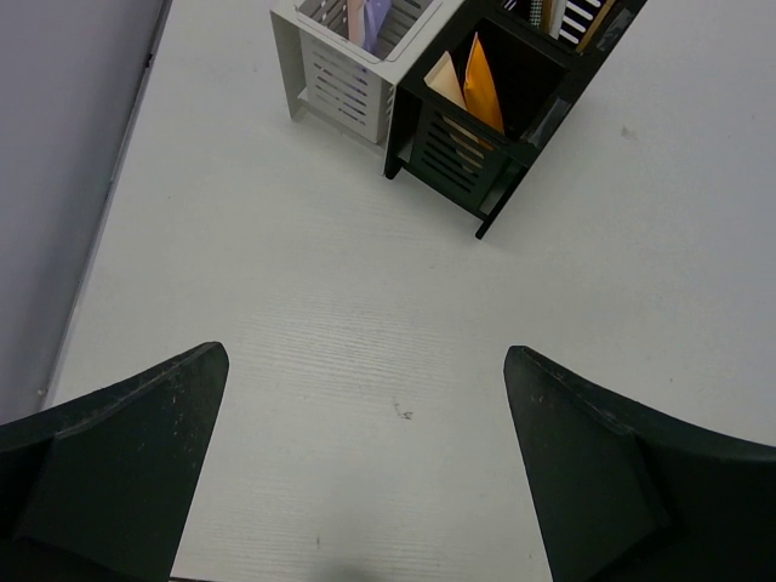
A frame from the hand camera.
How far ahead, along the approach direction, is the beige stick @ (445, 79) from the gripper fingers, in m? 0.239 m.
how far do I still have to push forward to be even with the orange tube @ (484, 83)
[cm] 25.1 cm.
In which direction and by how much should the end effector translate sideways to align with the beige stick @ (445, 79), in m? 0.047 m right.
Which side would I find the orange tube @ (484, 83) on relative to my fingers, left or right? Right.
